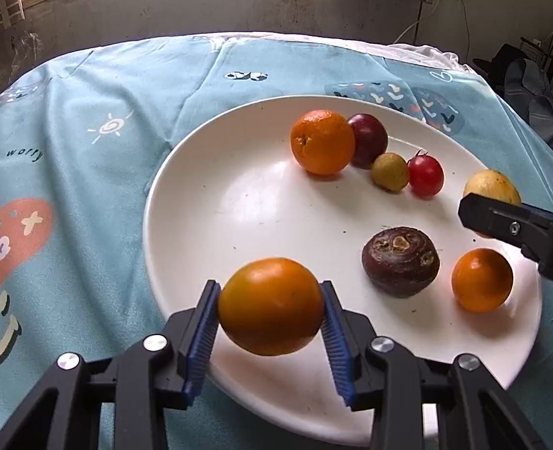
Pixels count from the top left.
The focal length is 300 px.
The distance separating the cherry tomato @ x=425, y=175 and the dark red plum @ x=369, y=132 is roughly 5 centimetres.
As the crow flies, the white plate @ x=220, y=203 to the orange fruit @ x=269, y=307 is 11 centimetres.
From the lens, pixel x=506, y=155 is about 25 centimetres away.
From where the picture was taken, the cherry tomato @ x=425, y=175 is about 20 centimetres away.
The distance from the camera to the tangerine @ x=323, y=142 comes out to 19 centimetres.
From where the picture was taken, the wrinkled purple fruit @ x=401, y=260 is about 15 centimetres away.
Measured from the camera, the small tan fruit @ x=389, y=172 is 20 centimetres away.
